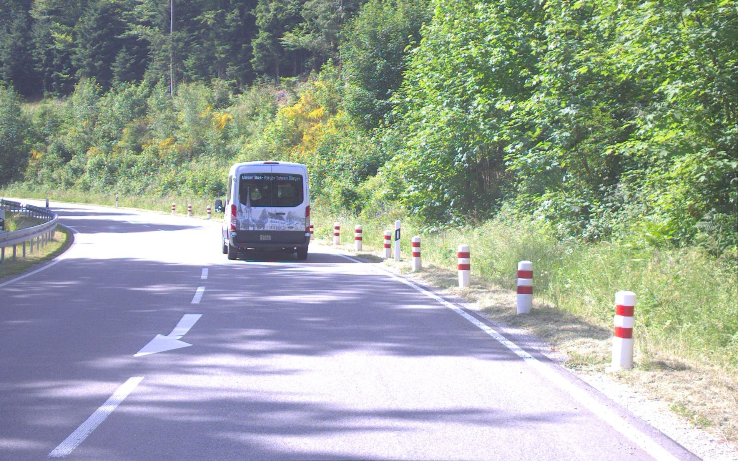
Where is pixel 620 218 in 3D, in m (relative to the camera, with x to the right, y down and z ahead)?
(4.66, -0.13, 24.16)

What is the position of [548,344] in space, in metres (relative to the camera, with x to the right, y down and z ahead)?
(2.02, 1.31, 14.61)

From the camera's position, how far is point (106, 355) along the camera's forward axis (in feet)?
43.7

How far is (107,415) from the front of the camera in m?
9.56

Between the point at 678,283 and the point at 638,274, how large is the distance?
4.90ft

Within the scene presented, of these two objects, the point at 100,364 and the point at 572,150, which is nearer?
the point at 100,364

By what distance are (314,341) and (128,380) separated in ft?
11.8

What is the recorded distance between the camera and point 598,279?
2111 centimetres

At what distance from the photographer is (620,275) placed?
19828 mm

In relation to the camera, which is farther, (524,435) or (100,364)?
(100,364)

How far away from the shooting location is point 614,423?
9.39 meters

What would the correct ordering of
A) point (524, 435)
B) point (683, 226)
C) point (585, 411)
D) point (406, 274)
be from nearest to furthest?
point (524, 435), point (585, 411), point (683, 226), point (406, 274)

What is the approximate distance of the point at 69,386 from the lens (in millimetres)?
11025

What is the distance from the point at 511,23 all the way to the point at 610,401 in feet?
69.9

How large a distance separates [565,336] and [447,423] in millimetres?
5846

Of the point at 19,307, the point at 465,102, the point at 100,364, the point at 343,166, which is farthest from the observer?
the point at 343,166

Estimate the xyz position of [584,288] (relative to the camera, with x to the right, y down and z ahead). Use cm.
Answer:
(350, 100, 2110)

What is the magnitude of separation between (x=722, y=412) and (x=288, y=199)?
895 inches

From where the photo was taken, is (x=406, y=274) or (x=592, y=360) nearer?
(x=592, y=360)

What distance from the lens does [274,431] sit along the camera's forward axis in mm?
8965

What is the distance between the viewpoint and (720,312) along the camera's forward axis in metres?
15.1

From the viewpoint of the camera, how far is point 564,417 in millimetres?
9602

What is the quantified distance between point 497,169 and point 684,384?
2683cm
